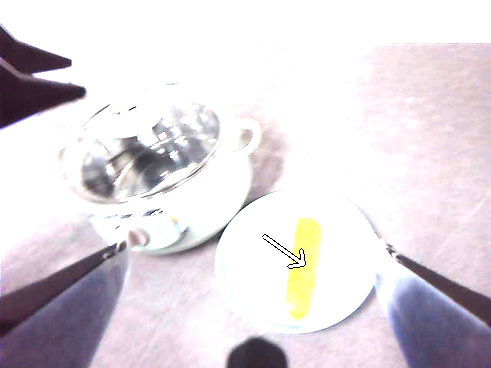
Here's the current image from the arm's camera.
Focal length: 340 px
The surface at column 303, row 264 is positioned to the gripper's right.
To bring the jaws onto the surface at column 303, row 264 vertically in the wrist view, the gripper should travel 163 millimeters down.
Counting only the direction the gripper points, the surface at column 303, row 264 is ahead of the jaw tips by 226 millimeters.
